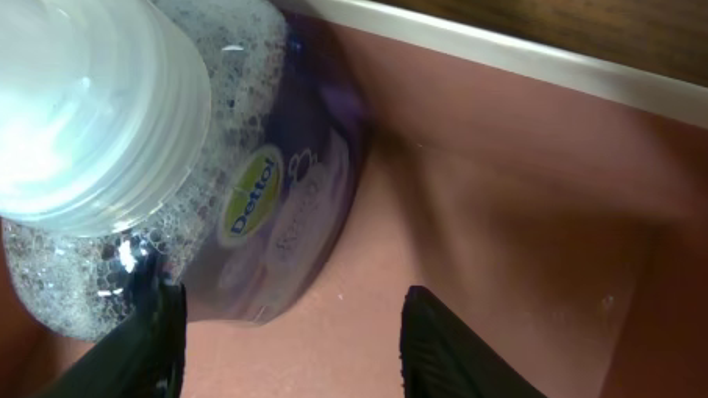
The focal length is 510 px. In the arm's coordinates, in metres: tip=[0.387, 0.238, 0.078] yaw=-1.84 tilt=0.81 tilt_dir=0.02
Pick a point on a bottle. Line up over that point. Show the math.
Bottle: at (243, 228)
Where the gripper would land: (366, 324)
Error right in the picture: about -0.013 m
Error up in the picture: about 0.019 m
Picture right, in the arm's axes = (cos(yaw), sin(yaw)) = (cos(-1.84), sin(-1.84)) = (-0.266, -0.964)
Picture up, in the arm's axes = (-sin(yaw), cos(yaw)) = (0.964, -0.266)
Move = error right * picture right + error up * picture up = -0.013 * (-0.266, -0.964) + 0.019 * (0.964, -0.266) = (0.022, 0.007) m
Target = tip + move = (0.387, 0.238) + (0.022, 0.007) = (0.409, 0.245) m
Length of the move = sqrt(0.022^2 + 0.007^2) = 0.023 m
Already lined up (within 0.02 m)? 0.023 >= 0.02, so no
